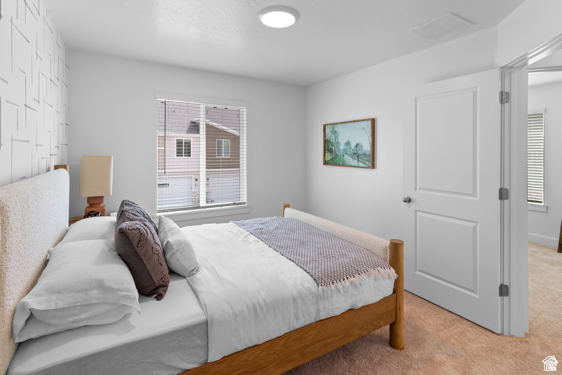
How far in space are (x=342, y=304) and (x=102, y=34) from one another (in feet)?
9.92

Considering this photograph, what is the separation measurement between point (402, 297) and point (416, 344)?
0.42 meters

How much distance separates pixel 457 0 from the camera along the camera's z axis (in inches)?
79.7

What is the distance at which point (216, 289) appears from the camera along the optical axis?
1520 millimetres

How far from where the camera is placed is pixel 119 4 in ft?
6.91

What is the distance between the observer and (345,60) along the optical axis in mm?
3314

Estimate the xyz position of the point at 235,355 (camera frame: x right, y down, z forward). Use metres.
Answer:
(-0.22, 0.81, 1.38)

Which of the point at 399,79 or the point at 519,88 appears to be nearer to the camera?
the point at 519,88

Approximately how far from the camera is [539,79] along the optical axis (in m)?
4.09

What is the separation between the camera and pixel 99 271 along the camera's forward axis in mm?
1264

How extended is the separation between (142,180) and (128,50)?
141 centimetres

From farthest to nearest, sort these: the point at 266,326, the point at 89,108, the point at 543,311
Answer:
the point at 89,108 > the point at 543,311 > the point at 266,326

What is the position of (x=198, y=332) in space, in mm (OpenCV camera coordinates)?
(-378, 664, 1314)

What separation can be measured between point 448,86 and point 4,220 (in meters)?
3.04

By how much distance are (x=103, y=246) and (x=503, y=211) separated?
2.77 meters

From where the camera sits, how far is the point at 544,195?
4.41m

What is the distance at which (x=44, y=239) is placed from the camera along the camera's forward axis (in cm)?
147

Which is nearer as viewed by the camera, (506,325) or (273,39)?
(506,325)

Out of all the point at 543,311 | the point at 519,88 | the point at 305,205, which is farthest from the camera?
the point at 305,205

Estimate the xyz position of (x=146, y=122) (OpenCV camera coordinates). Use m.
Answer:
(-1.61, -0.78, 3.41)

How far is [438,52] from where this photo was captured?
9.15ft

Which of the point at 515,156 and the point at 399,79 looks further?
the point at 399,79

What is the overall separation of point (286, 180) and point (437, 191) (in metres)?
2.31
